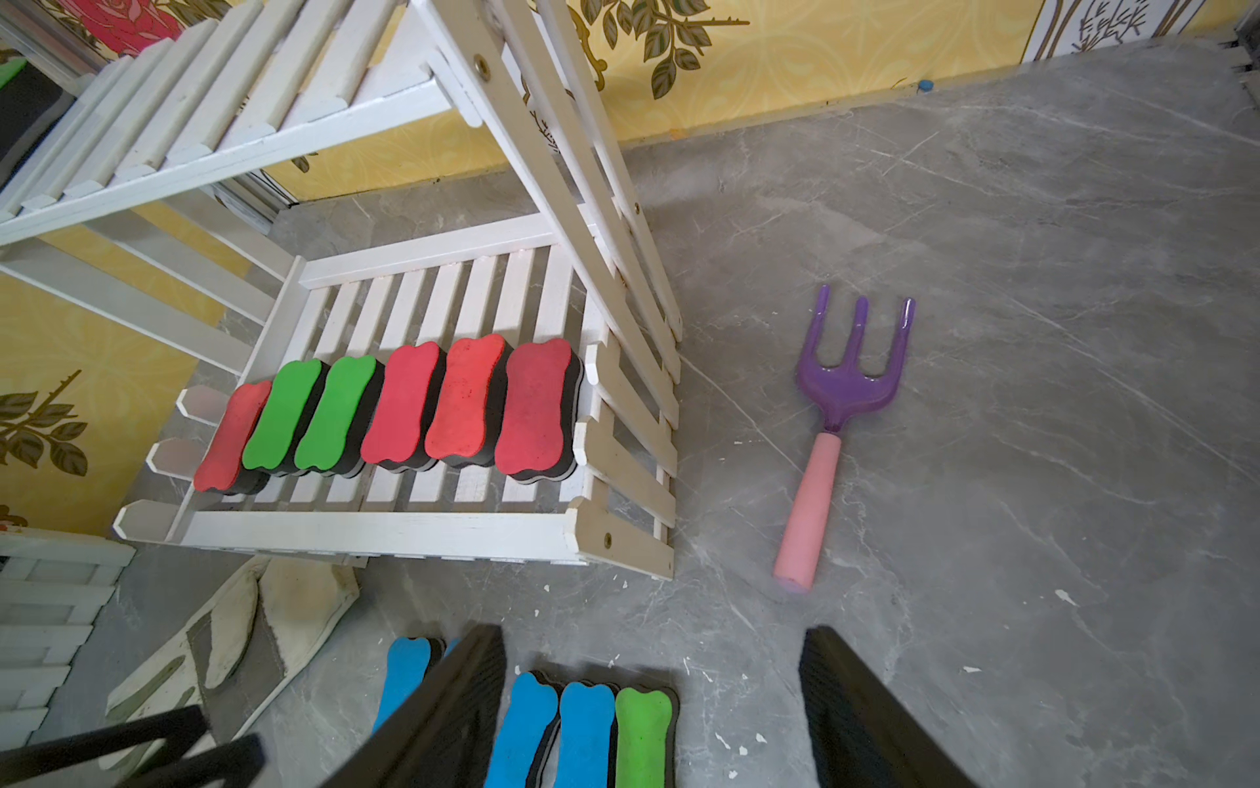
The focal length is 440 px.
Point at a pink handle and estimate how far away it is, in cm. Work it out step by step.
Location: (807, 521)
Opposite edges: (789, 590), (829, 433)
Apparent size = √((829 - 789)² + (590 - 433)²) = 162 px
True size ≈ 10.3 cm
Depth = focal length × true size / apparent size = 440 × 10.3 / 162 = 28.0 cm
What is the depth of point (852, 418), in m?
0.333
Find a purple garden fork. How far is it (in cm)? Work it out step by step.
Location: (842, 389)
Opposite edges: (791, 590), (867, 300)
Apparent size = √((867 - 791)² + (590 - 300)²) = 300 px
True size ≈ 21.3 cm
Depth = focal length × true size / apparent size = 440 × 21.3 / 300 = 31.2 cm
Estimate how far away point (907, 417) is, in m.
0.322
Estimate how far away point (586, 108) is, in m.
0.222
